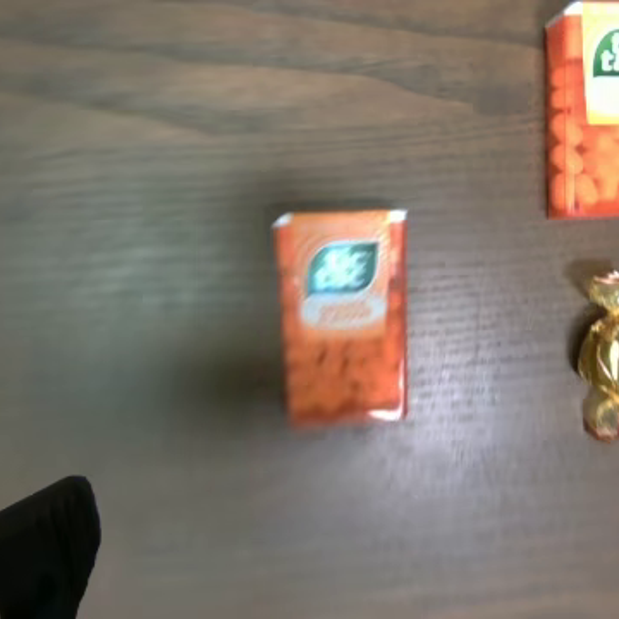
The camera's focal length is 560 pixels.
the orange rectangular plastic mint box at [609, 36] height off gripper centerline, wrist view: Up: 74 mm
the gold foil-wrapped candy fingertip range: 118 mm
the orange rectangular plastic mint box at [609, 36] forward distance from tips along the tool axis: 116 mm
